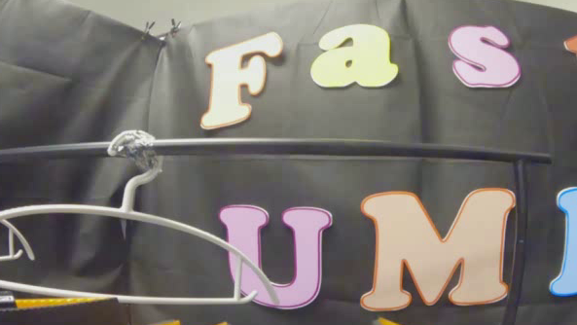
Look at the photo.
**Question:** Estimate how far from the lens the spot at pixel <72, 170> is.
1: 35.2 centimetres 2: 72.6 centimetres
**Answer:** 2: 72.6 centimetres

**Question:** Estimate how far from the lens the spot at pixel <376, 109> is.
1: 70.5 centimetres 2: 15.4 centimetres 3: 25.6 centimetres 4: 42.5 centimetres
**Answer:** 1: 70.5 centimetres

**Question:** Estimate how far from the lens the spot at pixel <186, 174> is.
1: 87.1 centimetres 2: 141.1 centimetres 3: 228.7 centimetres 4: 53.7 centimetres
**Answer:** 1: 87.1 centimetres

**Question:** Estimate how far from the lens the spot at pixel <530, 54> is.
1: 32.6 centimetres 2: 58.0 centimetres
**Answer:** 2: 58.0 centimetres

